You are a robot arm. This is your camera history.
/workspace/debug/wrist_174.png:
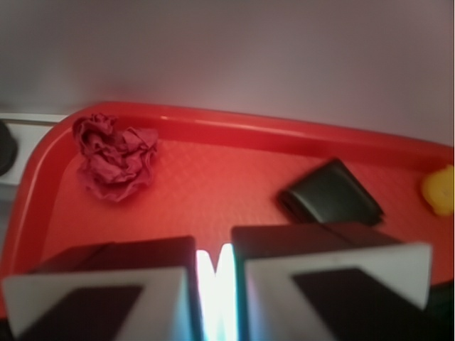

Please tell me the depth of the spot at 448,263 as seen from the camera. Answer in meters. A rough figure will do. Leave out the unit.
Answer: 0.15
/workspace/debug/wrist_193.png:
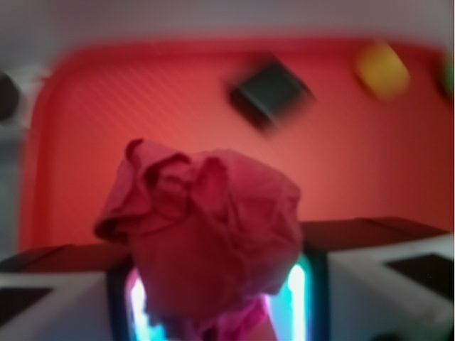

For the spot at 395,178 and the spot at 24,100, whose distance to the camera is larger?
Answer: spot at 24,100
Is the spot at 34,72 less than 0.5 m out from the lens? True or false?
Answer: True
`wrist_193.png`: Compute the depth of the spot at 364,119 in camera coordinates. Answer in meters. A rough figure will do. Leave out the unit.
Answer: 0.19
